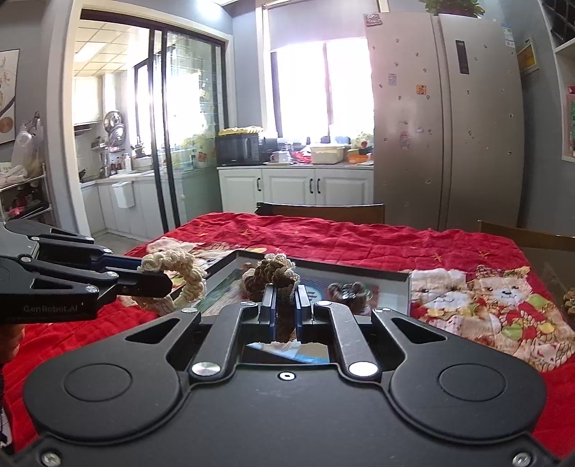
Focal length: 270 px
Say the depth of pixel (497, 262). Its depth is about 0.428 metres.
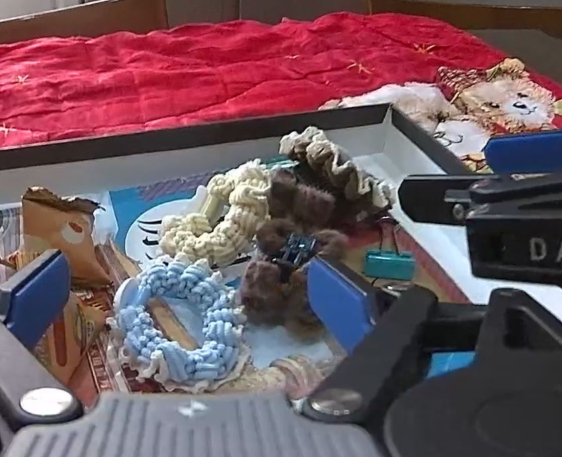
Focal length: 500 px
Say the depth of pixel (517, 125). Its depth is about 0.422 metres.
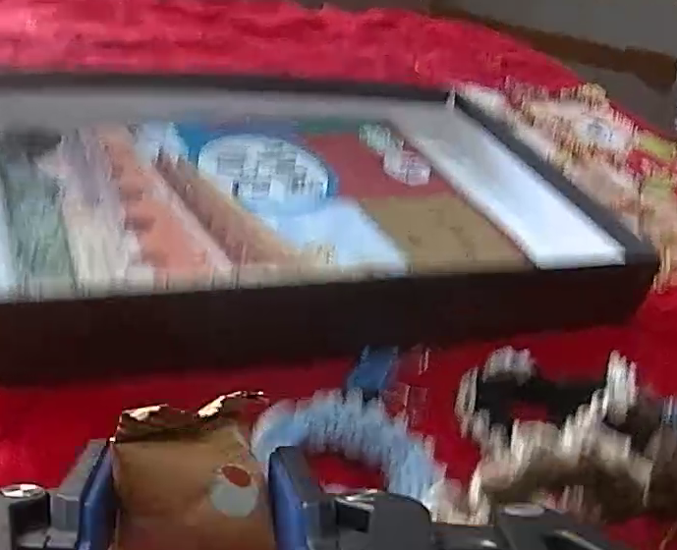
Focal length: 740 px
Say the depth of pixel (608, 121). Its depth is about 0.665 metres.
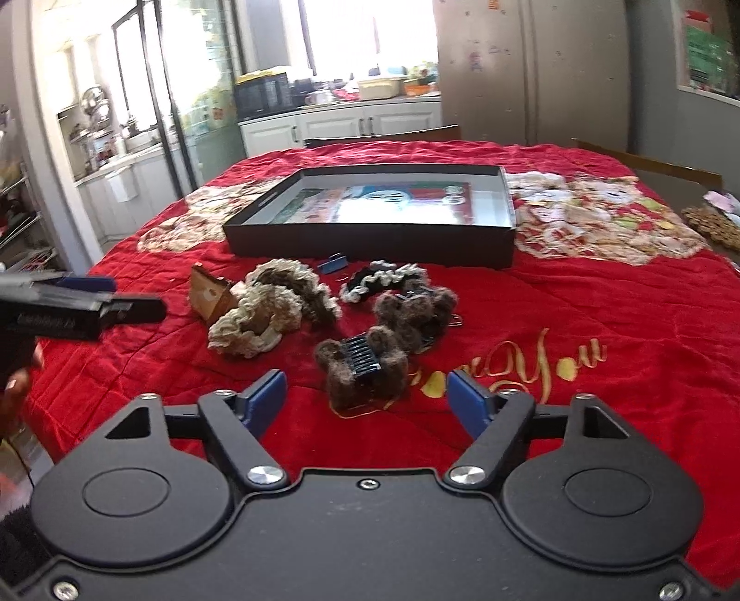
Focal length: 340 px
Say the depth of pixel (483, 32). Its depth is about 1.105 metres.
